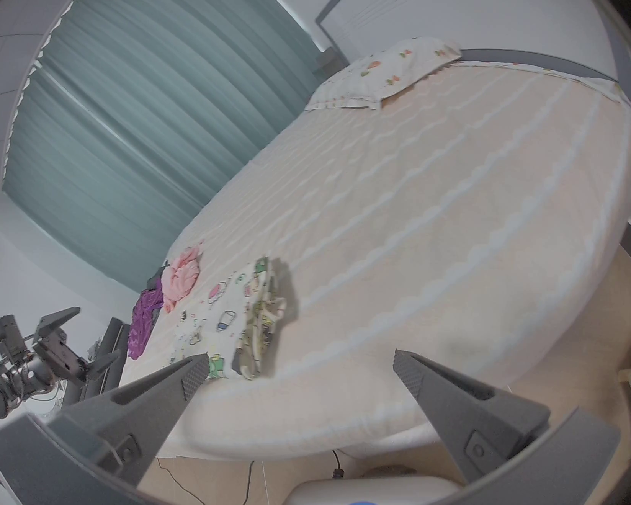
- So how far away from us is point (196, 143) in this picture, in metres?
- 1.314 metres
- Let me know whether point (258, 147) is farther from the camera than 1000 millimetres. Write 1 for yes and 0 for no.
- 1
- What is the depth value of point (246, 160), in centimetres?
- 152.4 centimetres
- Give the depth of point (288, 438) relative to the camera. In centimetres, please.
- 16.8 centimetres
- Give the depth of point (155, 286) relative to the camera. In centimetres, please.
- 69.7 centimetres
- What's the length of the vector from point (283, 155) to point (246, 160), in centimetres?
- 96.3 centimetres
